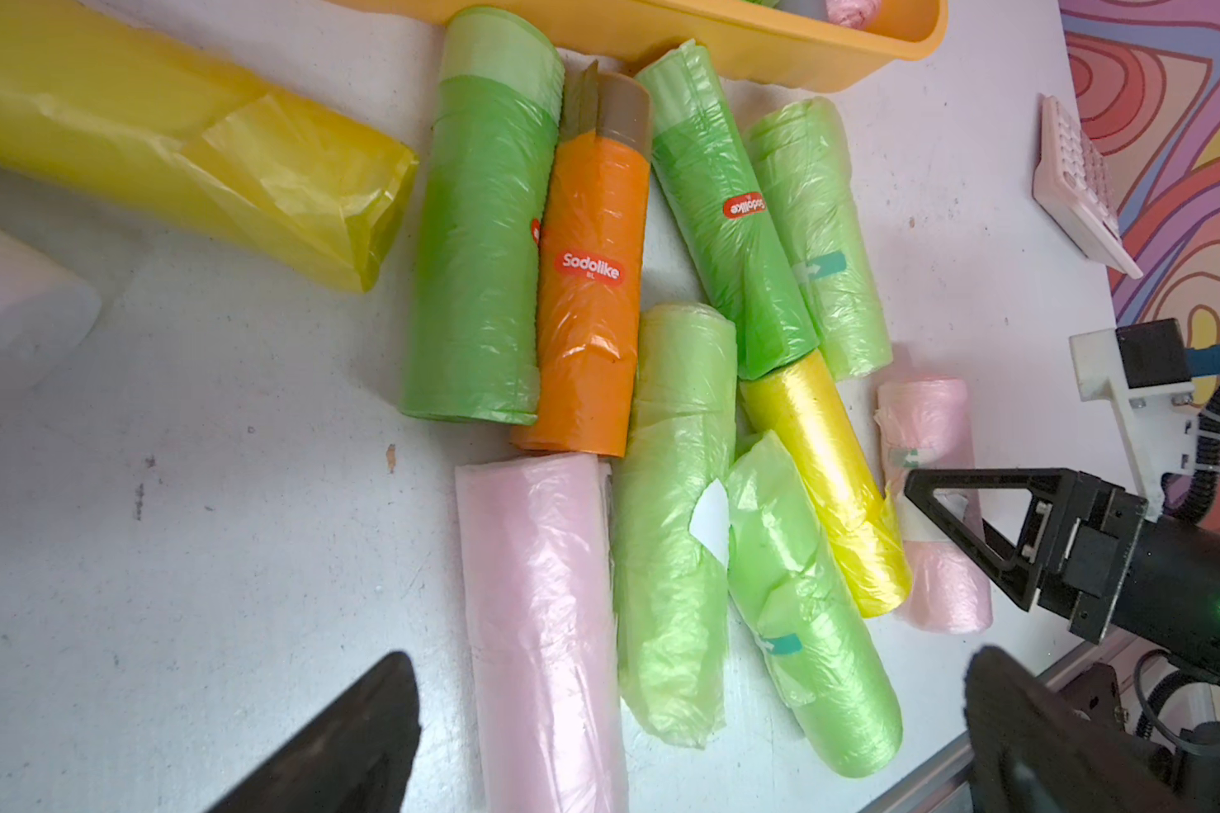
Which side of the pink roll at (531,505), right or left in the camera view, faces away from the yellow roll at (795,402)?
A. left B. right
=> A.
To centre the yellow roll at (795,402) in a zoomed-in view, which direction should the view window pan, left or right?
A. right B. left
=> A.
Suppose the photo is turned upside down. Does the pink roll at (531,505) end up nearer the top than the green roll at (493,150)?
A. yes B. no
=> A.
